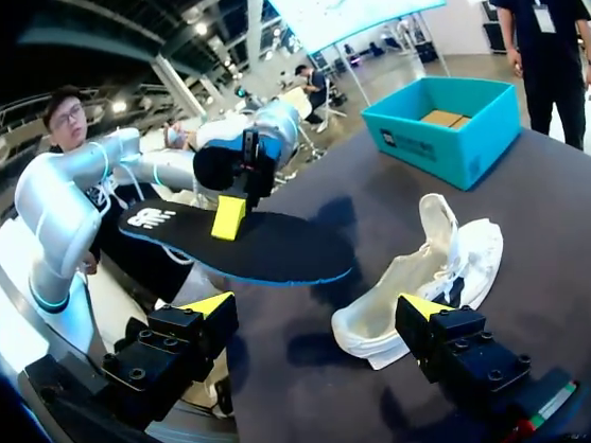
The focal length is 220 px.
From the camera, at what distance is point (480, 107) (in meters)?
0.414

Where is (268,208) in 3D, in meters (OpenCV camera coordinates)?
(-0.100, -0.049, 0.834)

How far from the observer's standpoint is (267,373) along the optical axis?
0.354 meters

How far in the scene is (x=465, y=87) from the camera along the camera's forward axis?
416mm

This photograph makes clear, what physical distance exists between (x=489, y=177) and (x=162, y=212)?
57.3 centimetres

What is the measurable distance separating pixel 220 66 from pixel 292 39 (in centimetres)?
238.5

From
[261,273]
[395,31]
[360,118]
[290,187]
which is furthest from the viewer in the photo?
[395,31]

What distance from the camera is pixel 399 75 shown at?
3717mm

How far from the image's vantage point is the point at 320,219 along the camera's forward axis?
59.1 cm

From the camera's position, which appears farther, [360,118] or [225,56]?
[225,56]

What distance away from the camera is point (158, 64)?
14.266ft

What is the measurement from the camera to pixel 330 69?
5.042 meters

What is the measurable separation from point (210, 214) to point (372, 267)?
1.002ft

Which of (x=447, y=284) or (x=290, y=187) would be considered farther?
(x=290, y=187)

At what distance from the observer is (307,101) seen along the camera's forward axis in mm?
2740

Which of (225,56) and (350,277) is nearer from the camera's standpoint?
(350,277)

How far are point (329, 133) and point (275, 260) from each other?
3.675 meters

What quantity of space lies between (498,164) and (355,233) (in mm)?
380

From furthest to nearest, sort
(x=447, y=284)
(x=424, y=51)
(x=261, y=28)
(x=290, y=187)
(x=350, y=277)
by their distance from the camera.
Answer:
(x=261, y=28), (x=424, y=51), (x=290, y=187), (x=350, y=277), (x=447, y=284)

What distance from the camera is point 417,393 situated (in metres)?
0.197

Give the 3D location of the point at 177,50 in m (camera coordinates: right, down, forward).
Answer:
(-3.701, -5.011, 4.492)

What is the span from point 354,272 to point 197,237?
31.2cm

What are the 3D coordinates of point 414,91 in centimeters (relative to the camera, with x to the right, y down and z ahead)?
(38.8, -43.8, 57.8)
